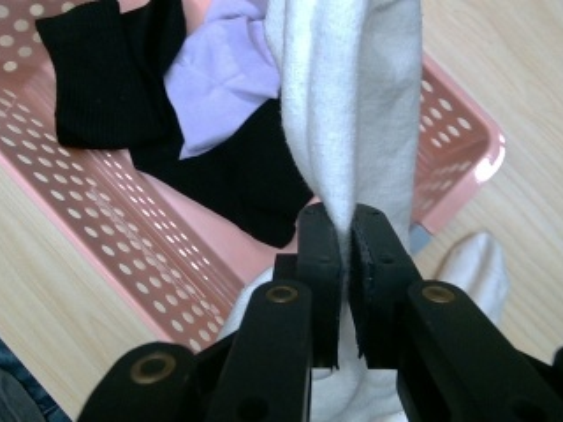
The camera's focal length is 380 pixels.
Prompt: which is deeper the black fabric located at x=109, y=60 or the long white knitted sock located at x=356, y=97
Response: black fabric

Prompt: depth of the pink basket located at x=109, y=218
[cm] Roughly is fine. Digits only.
Response: 26

Prompt: Straight-line distance, the lilac cloth located at x=224, y=74 to the black fabric located at x=109, y=60 (cm)? Roughly is fine. Digits only.
Response: 8

Prompt: Tell me which of point x=282, y=280 and point x=132, y=116 is more distant from the lens.
Response: point x=132, y=116

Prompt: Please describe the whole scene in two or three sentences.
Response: A pink basket with rows of holes rests on a light wood-grain surface and holds black and lilac fabric items. In the foreground, a black two-jawed gripper grasps a long piece of white fabric, and more white fabric is visible beneath and beside the gripper. Some dark blue material is partly visible in the bottom left corner.

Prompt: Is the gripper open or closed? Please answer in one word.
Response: Closed

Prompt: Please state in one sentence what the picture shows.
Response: A black gripper is pinching a piece of white fabric above a pink perforated basket that contains black and lilac fabric items.

